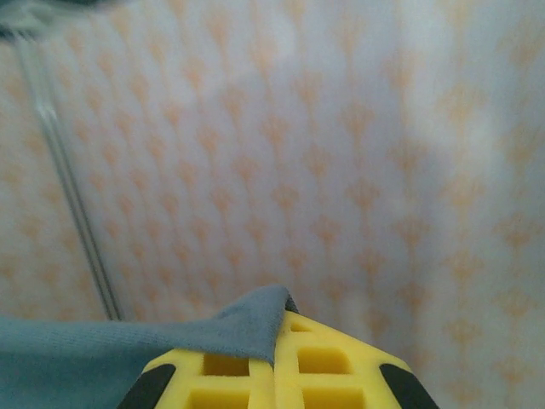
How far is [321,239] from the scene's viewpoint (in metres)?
0.60

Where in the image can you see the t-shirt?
[129, 345]

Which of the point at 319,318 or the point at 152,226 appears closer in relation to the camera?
the point at 319,318

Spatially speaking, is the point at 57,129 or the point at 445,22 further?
the point at 57,129

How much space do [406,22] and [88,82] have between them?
2.114 ft

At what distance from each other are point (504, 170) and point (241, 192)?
427 millimetres

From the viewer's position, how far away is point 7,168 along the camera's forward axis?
718 mm

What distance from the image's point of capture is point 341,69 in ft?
1.64

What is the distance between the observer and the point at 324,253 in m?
0.61

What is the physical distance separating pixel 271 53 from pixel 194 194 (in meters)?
0.32

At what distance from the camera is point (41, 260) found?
0.78 metres

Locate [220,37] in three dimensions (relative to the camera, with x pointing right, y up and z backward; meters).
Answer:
(-0.093, 0.277, -0.561)

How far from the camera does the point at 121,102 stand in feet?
2.29

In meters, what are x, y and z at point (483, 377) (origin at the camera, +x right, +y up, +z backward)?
(0.350, -0.296, -0.556)

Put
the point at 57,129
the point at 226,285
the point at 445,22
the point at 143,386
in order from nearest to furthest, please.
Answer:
the point at 143,386, the point at 445,22, the point at 226,285, the point at 57,129

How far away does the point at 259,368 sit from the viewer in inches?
2.50

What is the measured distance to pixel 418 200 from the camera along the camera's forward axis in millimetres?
512

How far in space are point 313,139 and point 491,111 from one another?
25.2 cm
